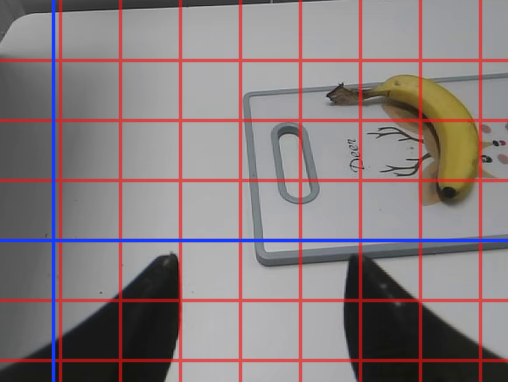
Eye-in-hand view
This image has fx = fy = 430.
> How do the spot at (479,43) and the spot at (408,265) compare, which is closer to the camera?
the spot at (408,265)
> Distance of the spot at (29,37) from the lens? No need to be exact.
Roughly 606 millimeters.
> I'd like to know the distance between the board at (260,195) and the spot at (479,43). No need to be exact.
Close to 385 millimeters.
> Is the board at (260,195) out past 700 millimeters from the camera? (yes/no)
No
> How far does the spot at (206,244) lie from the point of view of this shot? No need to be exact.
Depth: 392 millimeters.
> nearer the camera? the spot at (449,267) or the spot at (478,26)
The spot at (449,267) is nearer.
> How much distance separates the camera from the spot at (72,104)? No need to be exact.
About 515 millimeters.
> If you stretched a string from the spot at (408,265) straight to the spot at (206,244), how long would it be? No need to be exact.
Approximately 179 millimeters.
